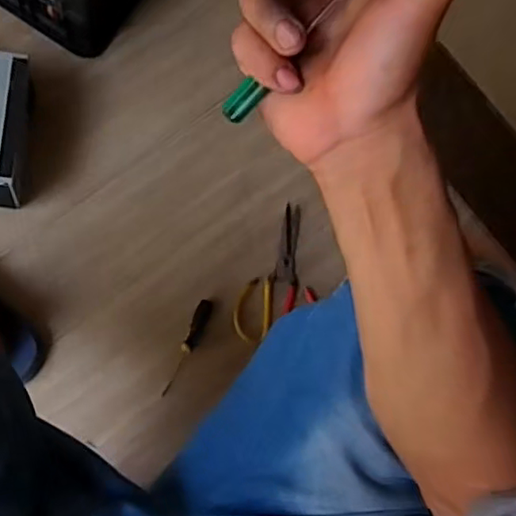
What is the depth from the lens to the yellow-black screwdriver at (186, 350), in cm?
85.8
